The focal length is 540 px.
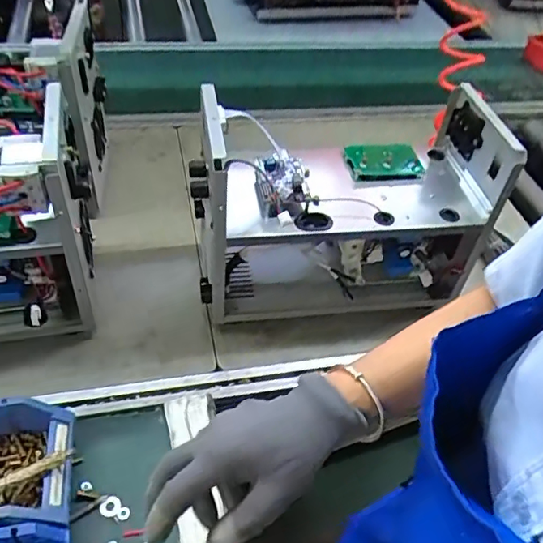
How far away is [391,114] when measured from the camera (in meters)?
1.226

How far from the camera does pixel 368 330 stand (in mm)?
774

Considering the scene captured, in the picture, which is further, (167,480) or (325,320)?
(325,320)

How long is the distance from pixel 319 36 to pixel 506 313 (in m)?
1.369

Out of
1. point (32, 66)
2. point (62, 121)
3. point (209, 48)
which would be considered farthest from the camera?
point (209, 48)

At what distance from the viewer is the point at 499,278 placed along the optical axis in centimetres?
43.0

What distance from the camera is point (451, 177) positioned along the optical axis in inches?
31.07

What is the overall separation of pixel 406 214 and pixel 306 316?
0.669 feet

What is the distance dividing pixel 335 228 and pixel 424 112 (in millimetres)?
695

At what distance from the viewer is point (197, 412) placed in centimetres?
64.3

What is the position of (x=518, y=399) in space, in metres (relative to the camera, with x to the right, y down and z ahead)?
(0.135, 0.070, 0.296)

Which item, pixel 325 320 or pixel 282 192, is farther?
pixel 325 320

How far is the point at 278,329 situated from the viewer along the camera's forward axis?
2.508 feet

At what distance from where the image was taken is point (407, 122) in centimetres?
122.4

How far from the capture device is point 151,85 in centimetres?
129.8

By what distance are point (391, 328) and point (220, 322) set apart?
0.246 m

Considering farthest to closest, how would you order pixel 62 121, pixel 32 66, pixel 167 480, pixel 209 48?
pixel 209 48 → pixel 32 66 → pixel 62 121 → pixel 167 480

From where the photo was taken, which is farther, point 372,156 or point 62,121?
point 372,156

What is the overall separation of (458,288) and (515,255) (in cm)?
35.6

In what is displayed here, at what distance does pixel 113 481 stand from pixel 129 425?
0.063m

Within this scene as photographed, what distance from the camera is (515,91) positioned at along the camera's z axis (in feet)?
4.388

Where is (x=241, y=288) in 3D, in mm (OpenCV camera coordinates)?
(-43, 24, 772)

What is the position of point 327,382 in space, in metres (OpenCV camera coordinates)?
(0.043, 0.085, 0.414)
